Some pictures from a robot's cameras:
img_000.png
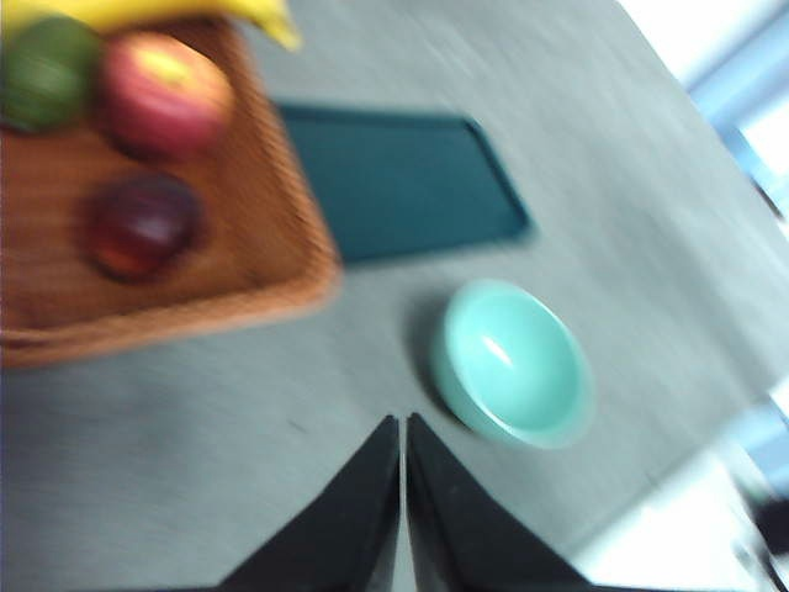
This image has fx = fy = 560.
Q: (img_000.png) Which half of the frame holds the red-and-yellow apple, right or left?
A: left
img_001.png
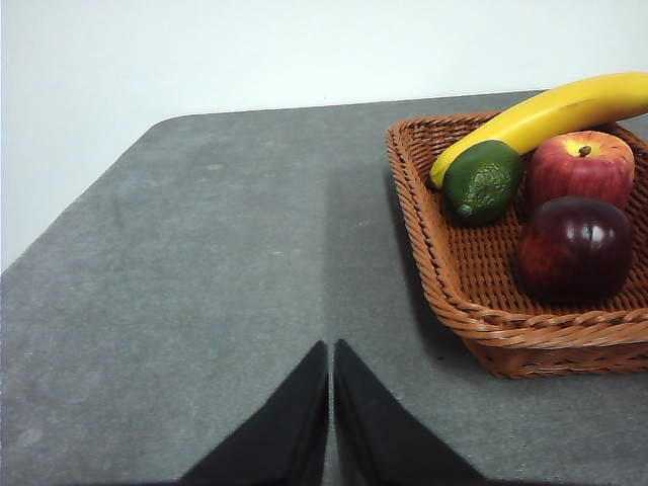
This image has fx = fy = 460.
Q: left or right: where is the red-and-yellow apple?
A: right
